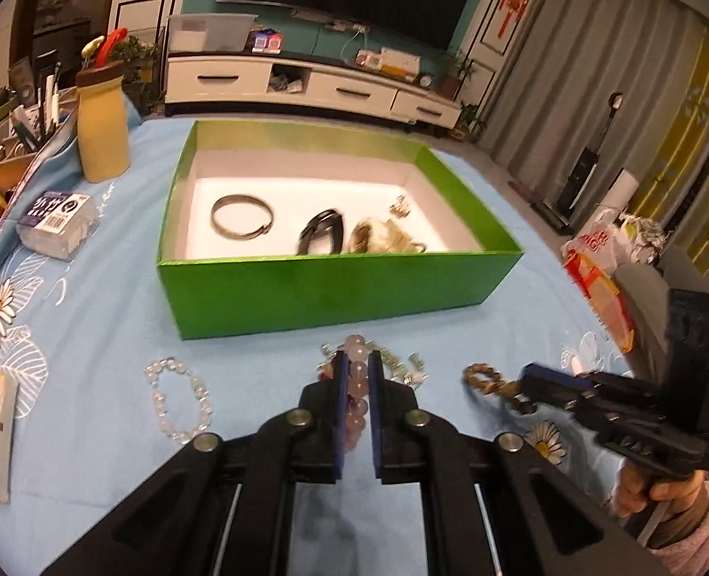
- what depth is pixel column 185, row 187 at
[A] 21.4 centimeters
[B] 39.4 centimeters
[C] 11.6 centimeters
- [A] 21.4 centimeters
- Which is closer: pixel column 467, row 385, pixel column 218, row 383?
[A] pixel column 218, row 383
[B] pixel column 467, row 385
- [A] pixel column 218, row 383
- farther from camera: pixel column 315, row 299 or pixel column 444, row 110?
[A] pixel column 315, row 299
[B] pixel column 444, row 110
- [B] pixel column 444, row 110
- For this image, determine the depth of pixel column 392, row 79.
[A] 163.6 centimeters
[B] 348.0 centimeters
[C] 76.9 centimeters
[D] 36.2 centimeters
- [A] 163.6 centimeters
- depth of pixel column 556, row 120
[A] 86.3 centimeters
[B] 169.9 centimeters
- [B] 169.9 centimeters
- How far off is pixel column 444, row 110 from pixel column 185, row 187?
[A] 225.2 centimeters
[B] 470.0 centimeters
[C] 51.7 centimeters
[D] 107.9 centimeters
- [A] 225.2 centimeters
